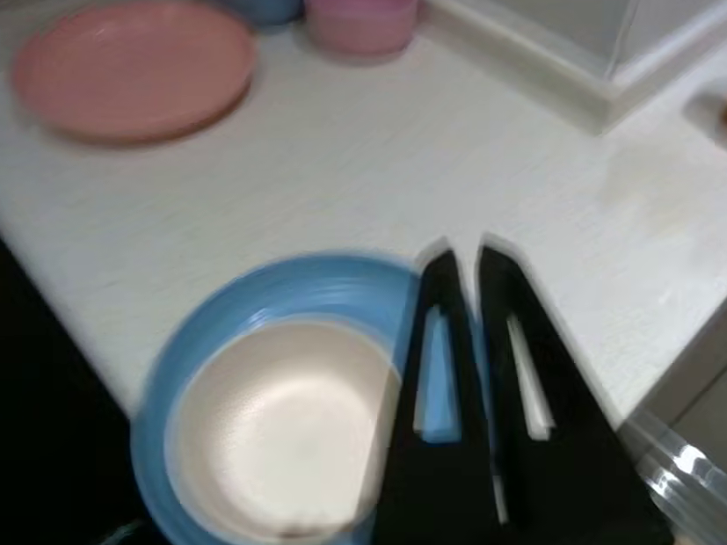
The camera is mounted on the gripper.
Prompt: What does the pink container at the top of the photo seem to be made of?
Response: Probably plastic

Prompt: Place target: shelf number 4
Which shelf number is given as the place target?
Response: Shelf number 4

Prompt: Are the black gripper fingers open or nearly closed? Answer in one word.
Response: Closed

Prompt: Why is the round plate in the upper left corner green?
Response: The round plate in the upper left corner is pink, not green.

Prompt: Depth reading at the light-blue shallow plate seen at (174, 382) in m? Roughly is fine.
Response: 0.33

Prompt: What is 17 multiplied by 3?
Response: It is 51

